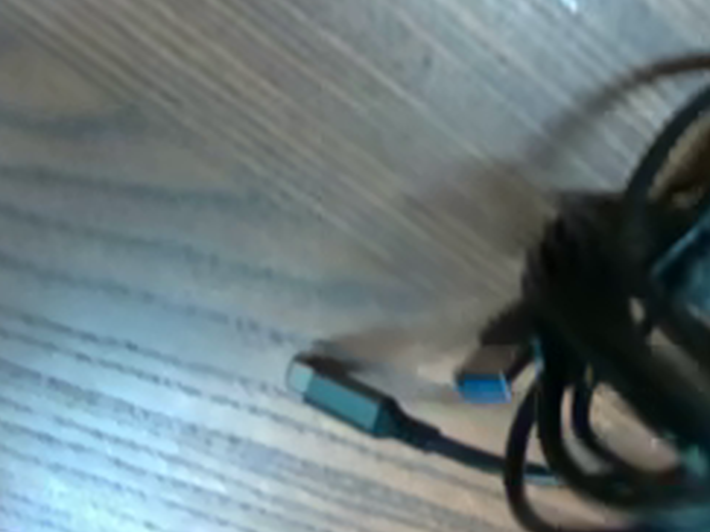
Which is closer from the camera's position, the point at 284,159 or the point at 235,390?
the point at 284,159

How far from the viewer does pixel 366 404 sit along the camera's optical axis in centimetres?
25.1

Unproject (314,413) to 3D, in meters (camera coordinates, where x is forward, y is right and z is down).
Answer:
(0.254, -0.010, 0.039)

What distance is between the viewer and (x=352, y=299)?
0.243 meters

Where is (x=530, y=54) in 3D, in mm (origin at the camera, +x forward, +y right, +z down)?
(223, 42, -51)

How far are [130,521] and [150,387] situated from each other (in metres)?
0.040

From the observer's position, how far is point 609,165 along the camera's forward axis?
0.766 feet

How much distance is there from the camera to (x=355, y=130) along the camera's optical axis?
228 millimetres

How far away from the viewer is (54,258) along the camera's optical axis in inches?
9.29

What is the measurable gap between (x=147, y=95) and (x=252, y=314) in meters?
0.058

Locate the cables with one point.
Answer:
(702, 352)

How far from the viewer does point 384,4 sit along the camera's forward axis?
8.58 inches

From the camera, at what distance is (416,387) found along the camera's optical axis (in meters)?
0.253

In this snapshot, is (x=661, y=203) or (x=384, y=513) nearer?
(x=661, y=203)

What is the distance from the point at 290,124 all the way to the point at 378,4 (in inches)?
1.35

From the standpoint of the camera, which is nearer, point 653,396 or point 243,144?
point 653,396

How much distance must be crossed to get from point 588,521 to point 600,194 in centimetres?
10.0

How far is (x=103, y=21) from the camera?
0.218m
